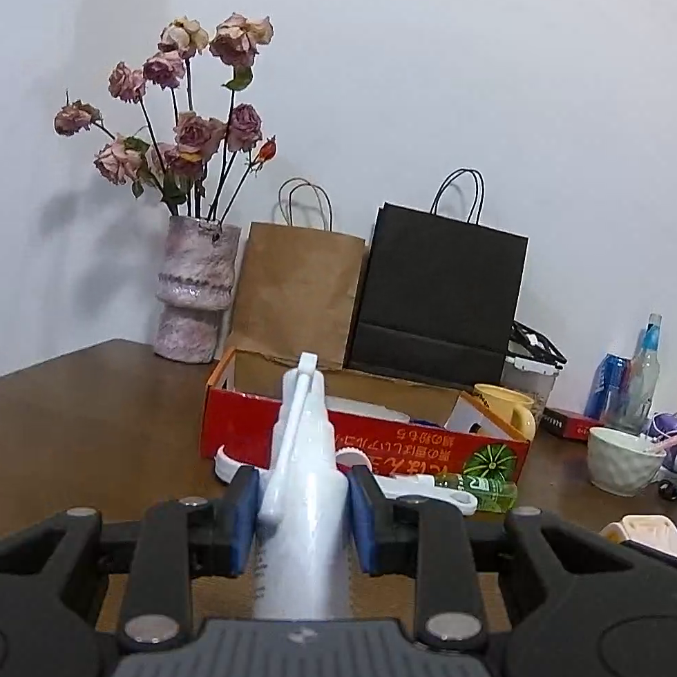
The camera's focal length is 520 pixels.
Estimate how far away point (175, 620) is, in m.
0.061
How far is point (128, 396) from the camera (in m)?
0.614
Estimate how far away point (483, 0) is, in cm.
82.7
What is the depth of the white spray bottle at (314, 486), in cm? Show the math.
Actual span ≈ 2.2 cm
Edges: (265, 486), (347, 486)
Span in pixels = 347 - 265 = 82 px
Distance = focal length · actual span / span in pixels = 520 · 2.2 / 82 = 14.0 cm
